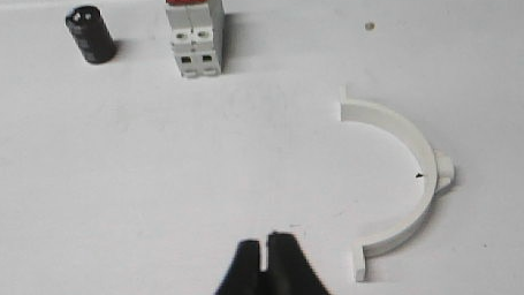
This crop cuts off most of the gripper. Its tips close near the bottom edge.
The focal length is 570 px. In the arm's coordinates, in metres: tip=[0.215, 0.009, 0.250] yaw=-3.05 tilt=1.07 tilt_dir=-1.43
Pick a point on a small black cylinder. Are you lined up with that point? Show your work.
Small black cylinder: at (85, 23)
Where the gripper would land if lowered vertically: below the picture
Offset right in the picture ≈ -0.169 m
Offset up in the picture ≈ 0.323 m
Picture right, in the arm's axes = (cos(yaw), sin(yaw)) = (cos(-3.05), sin(-3.05)) = (-0.996, -0.091)
Picture up, in the arm's axes = (-sin(yaw), cos(yaw)) = (0.091, -0.996)
Move = offset right · picture right + offset up · picture up = -0.169 · (-0.996, -0.091) + 0.323 · (0.091, -0.996) = (0.198, -0.306) m
Goal = tip + move = (0.215, 0.009) + (0.198, -0.306) = (0.413, -0.297) m
Length of the move = √(0.198² + (-0.306)²) = 0.364 m
Lined up (within 0.02 m)? 0.364 ≥ 0.02, so no
